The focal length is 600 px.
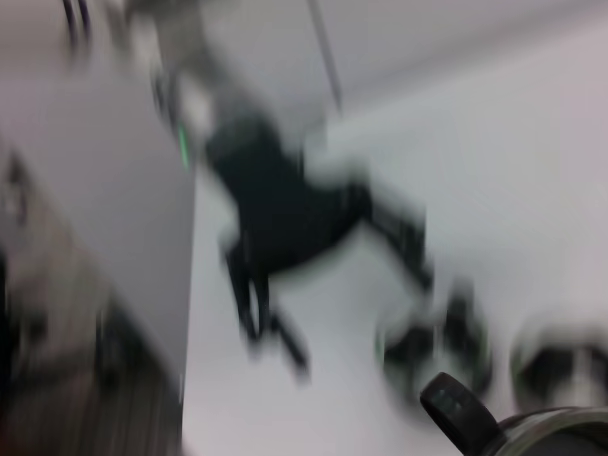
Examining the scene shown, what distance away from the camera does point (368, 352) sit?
0.478m

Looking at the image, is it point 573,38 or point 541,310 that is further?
point 573,38

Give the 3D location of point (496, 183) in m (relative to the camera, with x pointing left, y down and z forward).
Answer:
(-0.181, -0.042, 0.569)

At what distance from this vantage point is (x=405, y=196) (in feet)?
1.962

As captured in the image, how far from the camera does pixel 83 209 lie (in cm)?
87.4

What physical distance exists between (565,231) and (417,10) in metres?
0.360

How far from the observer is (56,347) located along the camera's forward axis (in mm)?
1811

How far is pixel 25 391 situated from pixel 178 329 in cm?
92.8

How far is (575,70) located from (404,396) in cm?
42.5

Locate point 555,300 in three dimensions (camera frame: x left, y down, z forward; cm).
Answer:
(-18.9, 5.5, 45.6)

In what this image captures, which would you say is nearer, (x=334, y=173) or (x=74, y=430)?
(x=334, y=173)

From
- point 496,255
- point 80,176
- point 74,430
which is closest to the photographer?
point 496,255

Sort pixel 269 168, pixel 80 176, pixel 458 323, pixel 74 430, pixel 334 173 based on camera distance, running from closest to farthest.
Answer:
1. pixel 269 168
2. pixel 458 323
3. pixel 334 173
4. pixel 80 176
5. pixel 74 430

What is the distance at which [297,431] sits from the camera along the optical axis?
44.7 cm

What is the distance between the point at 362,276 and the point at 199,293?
0.167 m

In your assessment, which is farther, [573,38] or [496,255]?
[573,38]

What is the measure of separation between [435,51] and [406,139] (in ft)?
0.549

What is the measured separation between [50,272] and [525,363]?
1.754 m

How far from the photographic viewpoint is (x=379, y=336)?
1.592ft

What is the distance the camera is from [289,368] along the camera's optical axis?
0.492 meters

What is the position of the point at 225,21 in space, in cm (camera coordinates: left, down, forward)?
(9.4, -24.7, 73.0)

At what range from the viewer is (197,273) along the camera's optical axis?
2.035ft

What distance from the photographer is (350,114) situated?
74.0cm
